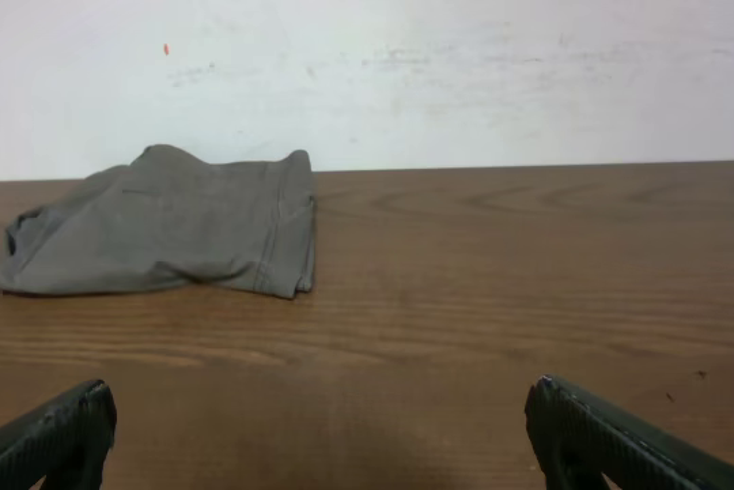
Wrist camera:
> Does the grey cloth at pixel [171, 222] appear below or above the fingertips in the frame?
Above.
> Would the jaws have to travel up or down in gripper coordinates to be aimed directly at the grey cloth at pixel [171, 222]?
Down.
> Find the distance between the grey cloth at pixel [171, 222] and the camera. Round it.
Roughly 44 centimeters.
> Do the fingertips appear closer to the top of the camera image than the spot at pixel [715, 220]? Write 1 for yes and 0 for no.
0.
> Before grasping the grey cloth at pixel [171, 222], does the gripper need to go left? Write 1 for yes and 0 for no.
1
